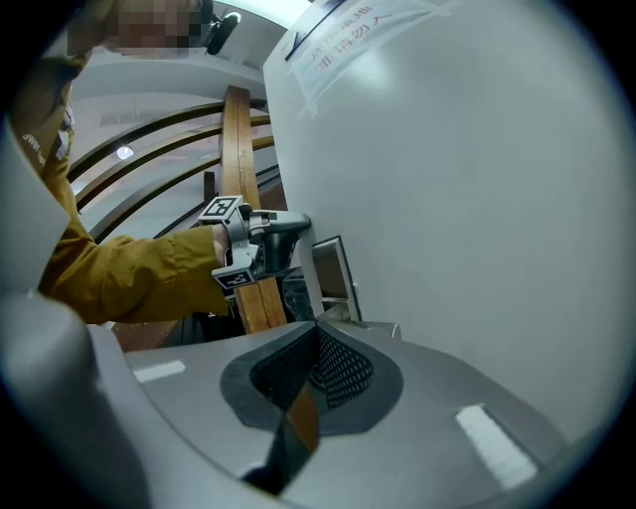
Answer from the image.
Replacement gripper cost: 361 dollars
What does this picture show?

A fisheye view past a grey gripper shows a person in a mustard-brown sleeve with a device on their hand, next to a large pale panel and curved wooden beams.

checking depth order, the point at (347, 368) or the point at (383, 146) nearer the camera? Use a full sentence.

The point at (347, 368) and the point at (383, 146) differ in depth, and the closer of them is the point at (347, 368).

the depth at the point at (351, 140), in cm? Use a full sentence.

The distance between the lens and the point at (351, 140) is 18.9 cm.

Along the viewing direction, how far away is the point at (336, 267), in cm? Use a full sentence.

Looking through the camera, the point at (336, 267) is about 23.7 cm away.

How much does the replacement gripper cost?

The replacement gripper costs 361 dollars.

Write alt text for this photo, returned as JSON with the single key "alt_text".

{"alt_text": "Fisheye view of a person in a mustard-brown top holding a hand-mounted device with black-and-white markers beside a large pale panel"}

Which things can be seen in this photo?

In view are a person with a blurred face, a hand-mounted device with square markers, a grey gripper with dark textured fingers, a pale panel, a taped sign with red writing, and wooden beams.

